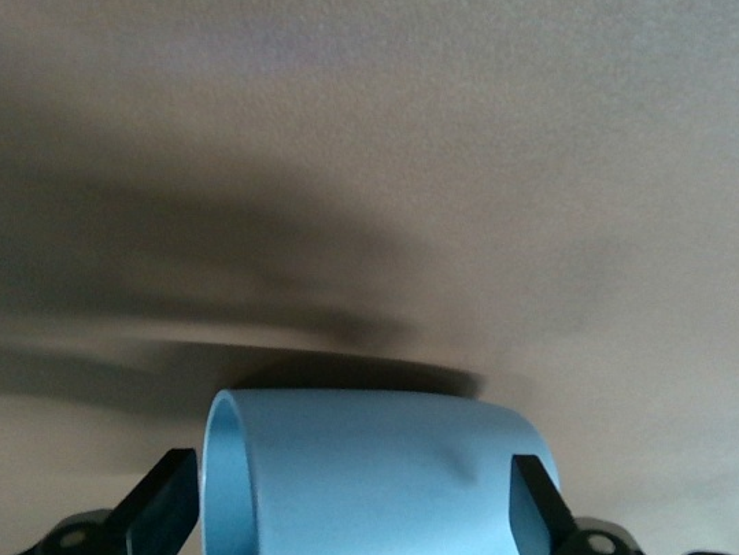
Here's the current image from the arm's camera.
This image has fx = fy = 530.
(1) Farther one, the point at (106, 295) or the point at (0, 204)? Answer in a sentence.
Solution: Comparing the point at (106, 295) with the point at (0, 204), the object at greater depth is the point at (106, 295).
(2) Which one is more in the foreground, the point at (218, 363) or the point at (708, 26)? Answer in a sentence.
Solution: Of the point at (218, 363) and the point at (708, 26), the lower depth value goes to the point at (708, 26).
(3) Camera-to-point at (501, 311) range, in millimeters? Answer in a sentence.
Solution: From the viewpoint of this photo, the point at (501, 311) is 173 millimeters away.
